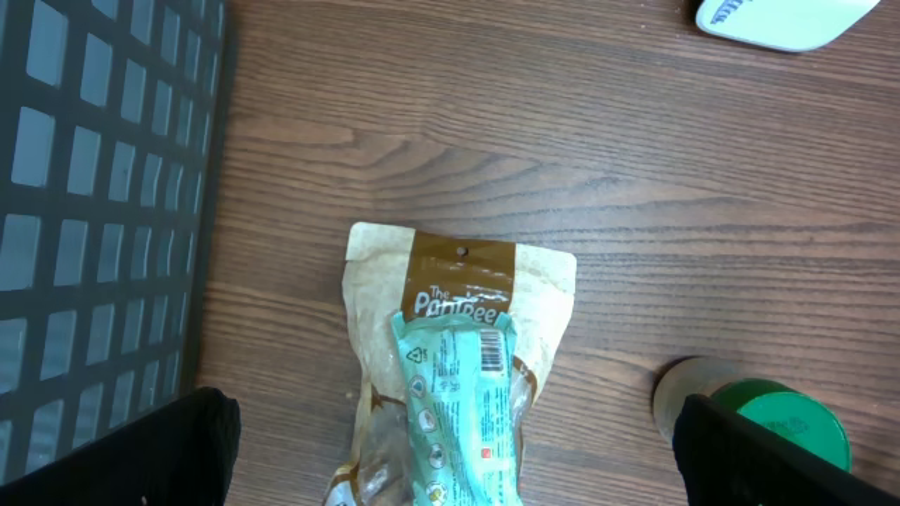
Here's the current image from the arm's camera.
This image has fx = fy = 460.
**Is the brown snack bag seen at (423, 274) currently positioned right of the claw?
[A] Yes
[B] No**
[B]

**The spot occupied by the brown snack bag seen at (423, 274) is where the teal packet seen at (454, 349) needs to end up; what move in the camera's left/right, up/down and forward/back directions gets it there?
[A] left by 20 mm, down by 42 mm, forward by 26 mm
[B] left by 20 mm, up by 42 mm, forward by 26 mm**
[B]

